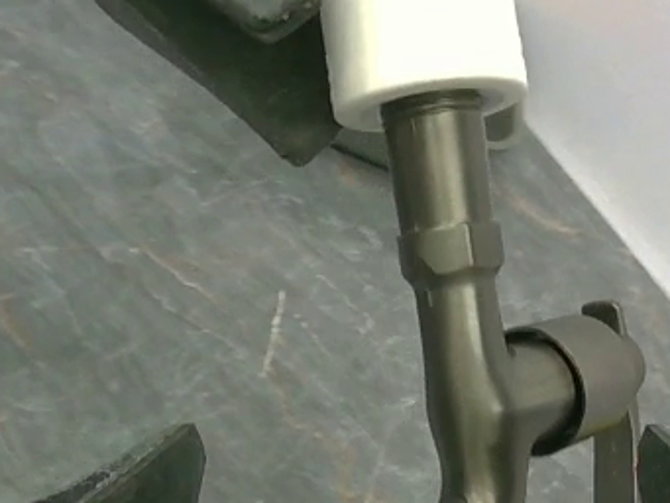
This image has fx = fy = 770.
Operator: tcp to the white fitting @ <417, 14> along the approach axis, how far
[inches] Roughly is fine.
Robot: 2 in ahead.
